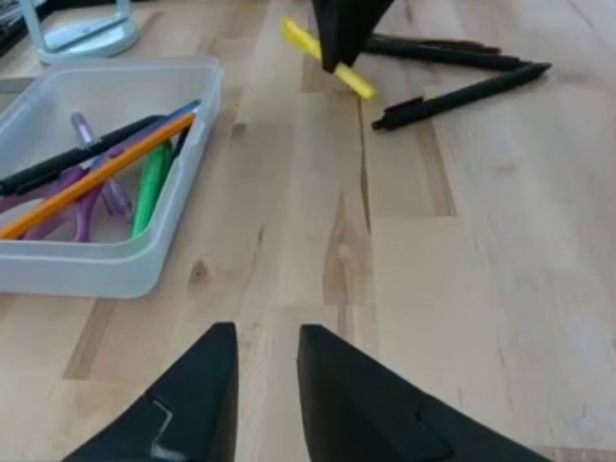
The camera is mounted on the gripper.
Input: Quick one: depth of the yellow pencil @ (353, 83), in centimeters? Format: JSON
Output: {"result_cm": 41.2}
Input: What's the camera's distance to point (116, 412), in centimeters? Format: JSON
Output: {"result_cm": 21.2}
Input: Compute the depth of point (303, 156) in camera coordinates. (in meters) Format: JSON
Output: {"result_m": 0.354}
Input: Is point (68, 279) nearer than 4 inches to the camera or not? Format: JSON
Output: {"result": false}
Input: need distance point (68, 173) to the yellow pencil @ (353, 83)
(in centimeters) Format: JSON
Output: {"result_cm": 21.0}
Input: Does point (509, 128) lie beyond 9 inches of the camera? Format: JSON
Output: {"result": true}
